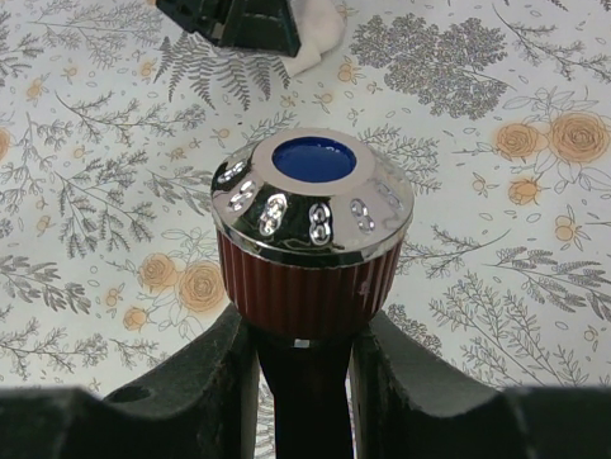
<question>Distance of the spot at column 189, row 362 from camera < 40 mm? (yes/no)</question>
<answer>no</answer>
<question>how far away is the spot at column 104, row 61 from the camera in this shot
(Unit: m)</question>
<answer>about 0.464 m</answer>
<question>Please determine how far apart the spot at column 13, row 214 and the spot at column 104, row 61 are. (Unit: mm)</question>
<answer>about 161 mm</answer>
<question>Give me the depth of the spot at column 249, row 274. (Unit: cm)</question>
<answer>about 9.0 cm</answer>
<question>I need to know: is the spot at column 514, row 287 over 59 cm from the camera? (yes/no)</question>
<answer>no</answer>
